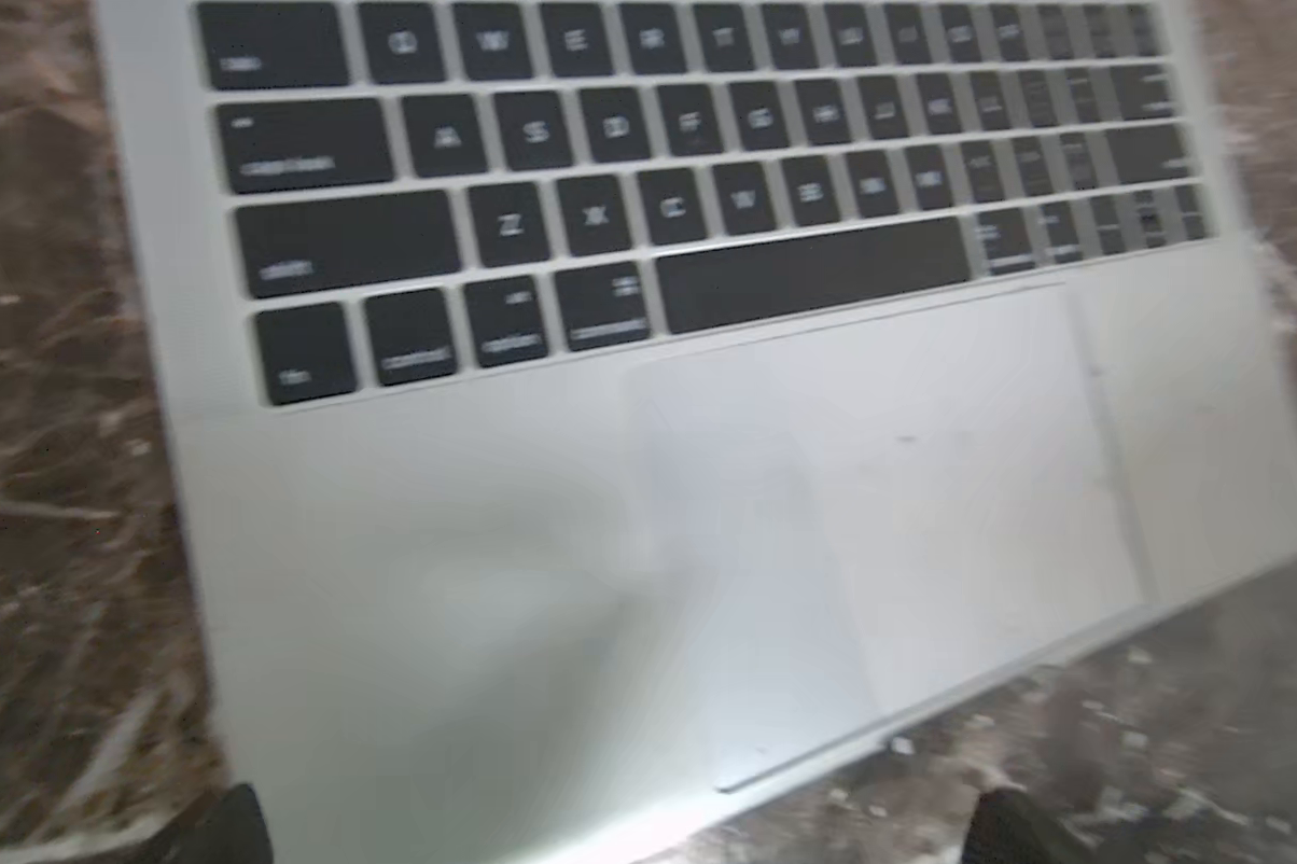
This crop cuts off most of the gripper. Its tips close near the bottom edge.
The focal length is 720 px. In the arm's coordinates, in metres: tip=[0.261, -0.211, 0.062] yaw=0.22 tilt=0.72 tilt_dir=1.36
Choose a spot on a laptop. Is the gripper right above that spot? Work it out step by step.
Laptop: pixel (721, 365)
Spot straight below the gripper: (526, 746)
Error right in the picture ≈ 0.043 m
Error up in the picture ≈ 0.072 m
Picture right, in the arm's axes = (cos(yaw), sin(yaw)) = (cos(0.22), sin(0.22)) = (0.976, 0.218)
Picture up, in the arm's axes = (-sin(yaw), cos(yaw)) = (-0.218, 0.976)
Move = error right × picture right + error up × picture up = 0.043 × (0.976, 0.218) + 0.072 × (-0.218, 0.976) = (0.026, 0.080) m
Target = tip + move = (0.261, -0.211) + (0.026, 0.080) = (0.287, -0.131) m
Distance to move = √(0.026² + 0.080²) = 0.084 m
Lined up (within 0.02 m)? 0.084 ≥ 0.02, so no
